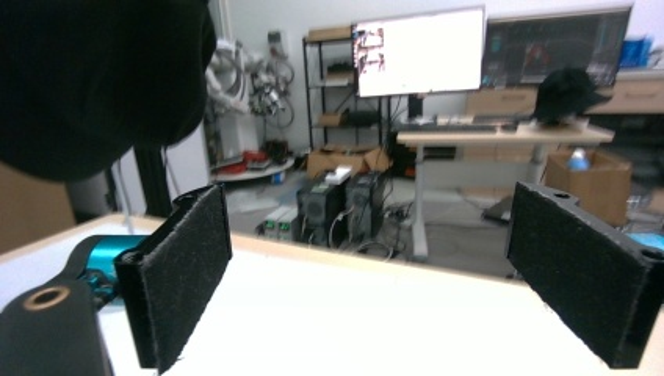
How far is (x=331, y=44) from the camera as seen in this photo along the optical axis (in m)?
3.33

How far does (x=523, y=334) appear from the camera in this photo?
34.2 cm

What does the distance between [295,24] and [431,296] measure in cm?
342.6

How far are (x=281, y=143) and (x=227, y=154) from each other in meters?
0.55

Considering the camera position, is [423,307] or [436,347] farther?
[423,307]

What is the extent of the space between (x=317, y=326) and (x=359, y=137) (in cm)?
323.9

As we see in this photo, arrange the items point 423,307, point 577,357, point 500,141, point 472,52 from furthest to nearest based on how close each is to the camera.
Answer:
point 472,52 → point 500,141 → point 423,307 → point 577,357

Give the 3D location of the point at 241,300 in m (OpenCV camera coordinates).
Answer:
(-0.111, 0.139, 0.422)

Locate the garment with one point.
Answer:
(94, 77)

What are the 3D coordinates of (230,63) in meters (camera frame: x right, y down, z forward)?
(-0.888, -1.096, 2.996)

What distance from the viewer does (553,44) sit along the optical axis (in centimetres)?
153.9

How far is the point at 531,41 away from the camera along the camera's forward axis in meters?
1.57

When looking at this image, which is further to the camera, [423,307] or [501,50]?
[501,50]

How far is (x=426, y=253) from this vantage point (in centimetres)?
168.0

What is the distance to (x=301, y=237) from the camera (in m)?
1.89

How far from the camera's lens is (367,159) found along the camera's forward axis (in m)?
2.76

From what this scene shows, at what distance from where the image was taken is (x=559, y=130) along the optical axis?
1.40 meters

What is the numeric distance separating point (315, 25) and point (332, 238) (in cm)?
232.2
